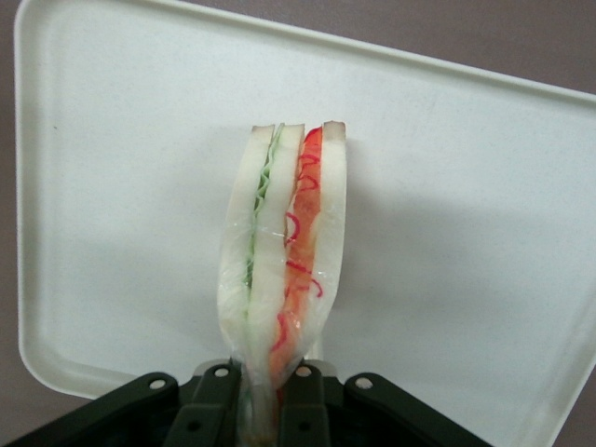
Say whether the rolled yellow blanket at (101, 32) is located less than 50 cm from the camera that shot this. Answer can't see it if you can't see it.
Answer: can't see it
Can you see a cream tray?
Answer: Yes
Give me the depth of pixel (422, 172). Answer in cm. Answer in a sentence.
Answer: In this image, the depth of pixel (422, 172) is roughly 21.6 cm.
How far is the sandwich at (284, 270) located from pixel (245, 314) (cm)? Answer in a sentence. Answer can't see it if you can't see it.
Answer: The real-world distance between the sandwich at (284, 270) and pixel (245, 314) is approximately 2.2 cm.
